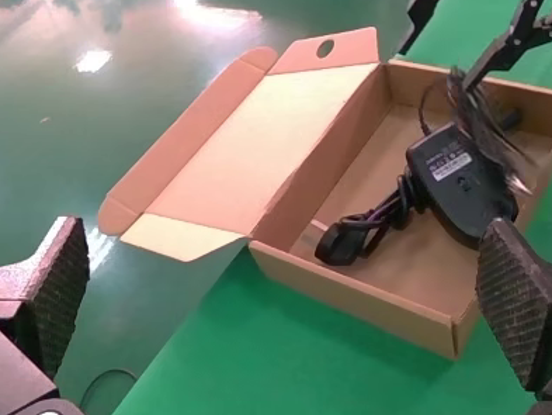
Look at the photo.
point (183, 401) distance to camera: 49.1 centimetres
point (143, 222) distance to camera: 62.3 centimetres
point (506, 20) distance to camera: 68.0 centimetres
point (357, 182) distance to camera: 58.8 centimetres
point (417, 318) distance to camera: 43.8 centimetres
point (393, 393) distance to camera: 45.2 centimetres
